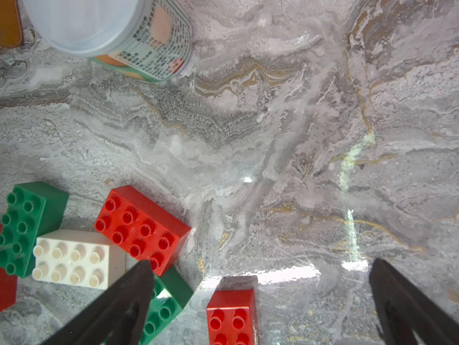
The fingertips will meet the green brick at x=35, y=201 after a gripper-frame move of 17.6 cm to the left, 2.7 cm down and 7.4 cm forward.
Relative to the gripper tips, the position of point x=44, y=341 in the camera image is lower.
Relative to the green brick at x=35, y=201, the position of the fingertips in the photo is lower.
